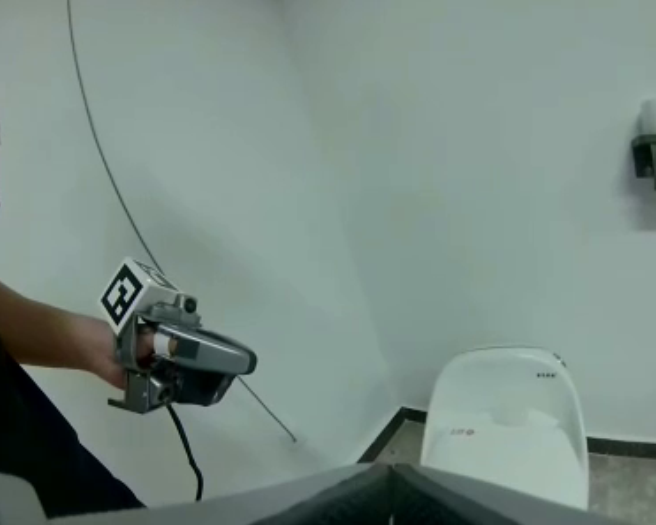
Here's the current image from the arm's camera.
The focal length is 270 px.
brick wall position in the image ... not in view
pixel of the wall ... (495,92)
